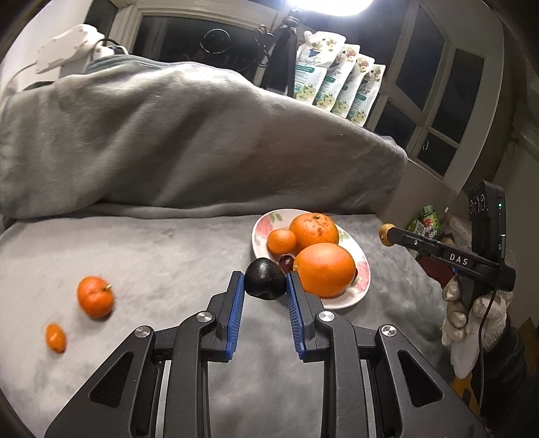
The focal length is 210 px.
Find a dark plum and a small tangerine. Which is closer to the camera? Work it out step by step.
Dark plum: pixel (264, 279), depth: about 11.5 cm
Small tangerine: pixel (281, 241), depth: about 25.7 cm
Compare the depths: 11.5 < 25.7
Closer: dark plum
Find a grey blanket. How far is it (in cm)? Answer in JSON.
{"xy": [152, 256], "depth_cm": 22.1}
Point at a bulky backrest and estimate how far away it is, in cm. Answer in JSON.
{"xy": [189, 142], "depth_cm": 24.3}
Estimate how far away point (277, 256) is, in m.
0.269
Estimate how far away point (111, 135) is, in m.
0.179
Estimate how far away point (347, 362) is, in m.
0.053
